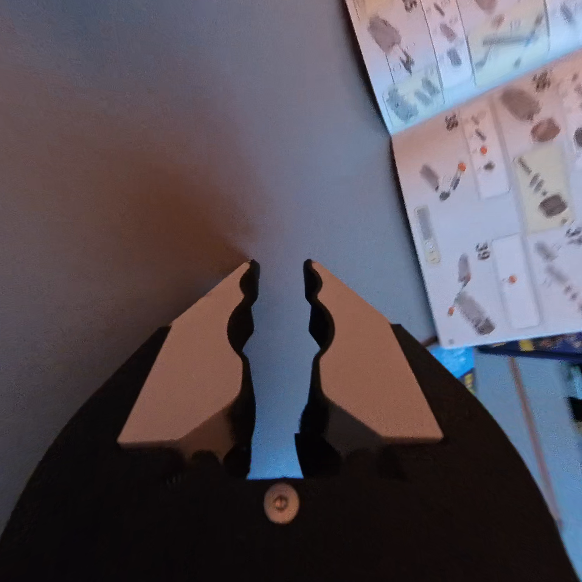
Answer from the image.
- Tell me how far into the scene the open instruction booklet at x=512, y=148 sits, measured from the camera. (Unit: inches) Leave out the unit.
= 8
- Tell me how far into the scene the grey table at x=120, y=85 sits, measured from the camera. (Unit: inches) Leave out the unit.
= 5
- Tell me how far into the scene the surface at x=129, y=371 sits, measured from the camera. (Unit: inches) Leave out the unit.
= 3
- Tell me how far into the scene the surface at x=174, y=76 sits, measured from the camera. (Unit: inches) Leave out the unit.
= 6
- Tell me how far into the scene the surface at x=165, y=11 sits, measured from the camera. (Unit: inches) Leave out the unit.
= 6
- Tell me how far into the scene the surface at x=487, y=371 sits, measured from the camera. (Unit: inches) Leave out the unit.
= 12
